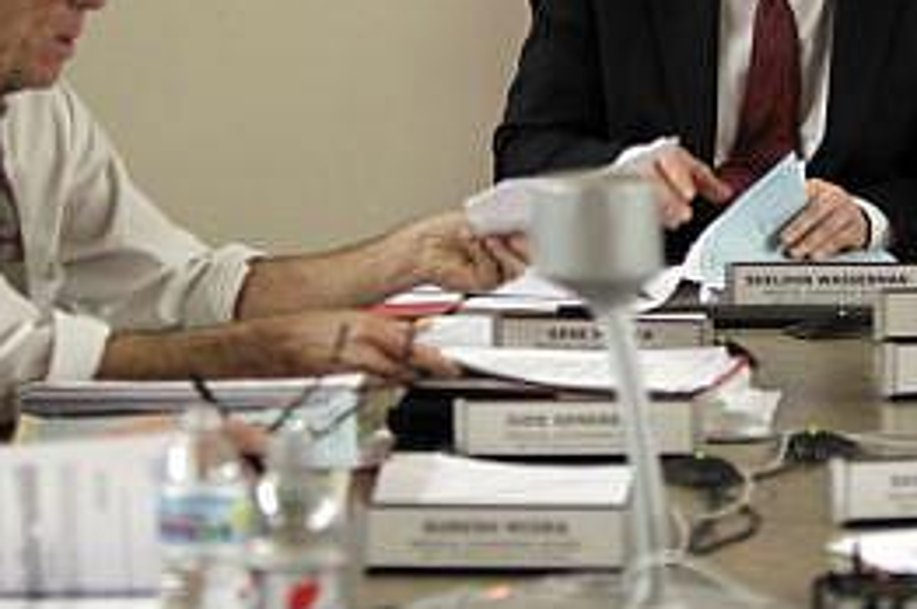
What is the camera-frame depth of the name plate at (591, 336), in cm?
332.3
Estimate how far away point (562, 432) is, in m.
2.715
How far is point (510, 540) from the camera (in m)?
2.234
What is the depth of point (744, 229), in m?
3.945
